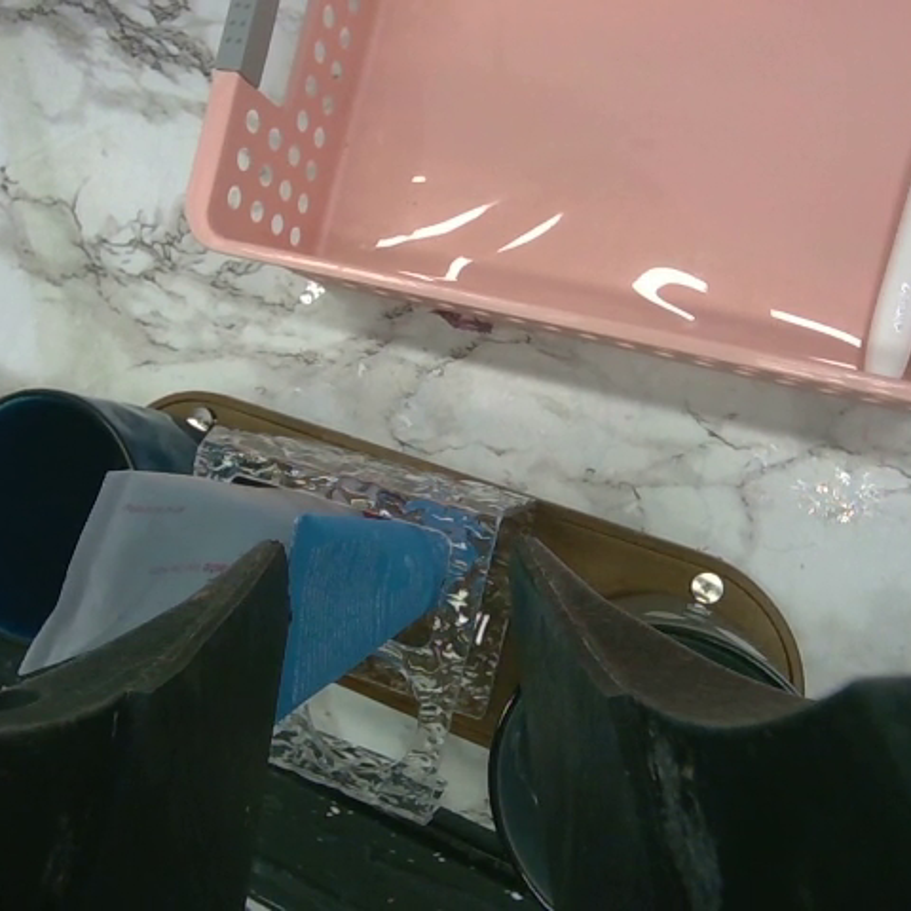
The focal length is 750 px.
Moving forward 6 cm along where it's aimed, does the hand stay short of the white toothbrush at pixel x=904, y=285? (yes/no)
yes
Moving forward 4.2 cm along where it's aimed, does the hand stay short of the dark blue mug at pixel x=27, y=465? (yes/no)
yes
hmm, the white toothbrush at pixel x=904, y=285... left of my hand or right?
It's right for the white toothbrush at pixel x=904, y=285.
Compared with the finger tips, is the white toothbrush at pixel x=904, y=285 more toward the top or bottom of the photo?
The white toothbrush at pixel x=904, y=285 is nearer the top of the photo than the finger tips.
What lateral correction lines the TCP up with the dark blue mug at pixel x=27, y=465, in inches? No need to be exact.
Around 6 in to the left.
